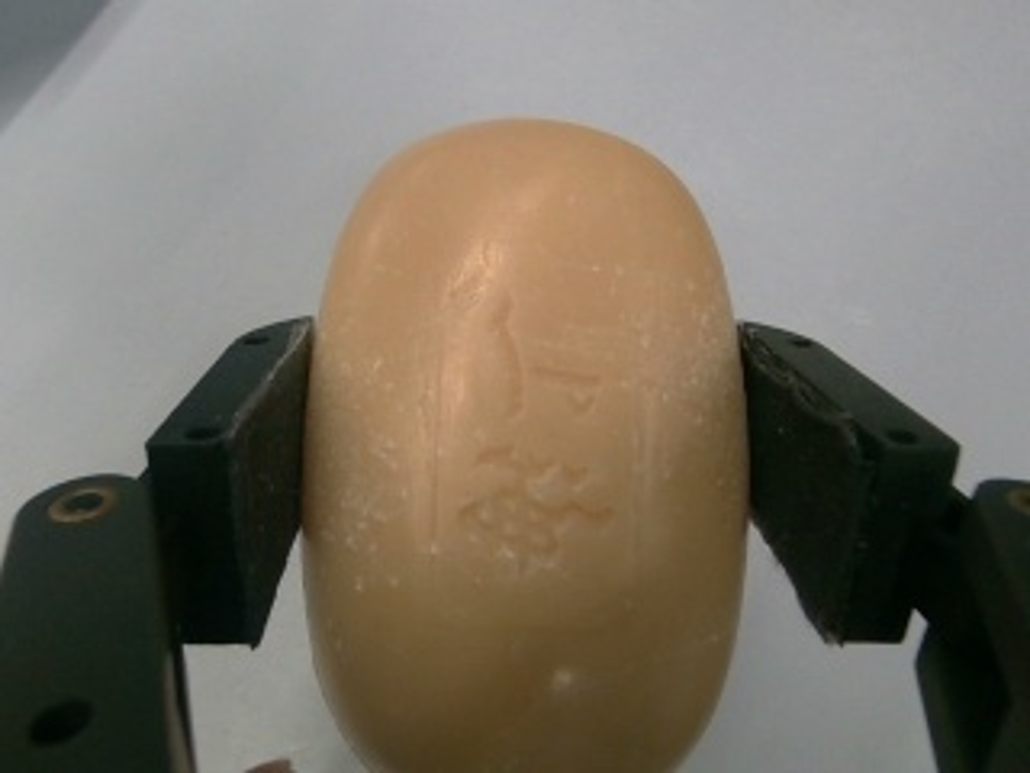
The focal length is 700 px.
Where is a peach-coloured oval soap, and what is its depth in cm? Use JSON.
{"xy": [526, 417], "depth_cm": 8.1}
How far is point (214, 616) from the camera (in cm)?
7.7
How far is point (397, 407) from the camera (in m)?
0.084
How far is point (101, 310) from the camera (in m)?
0.176
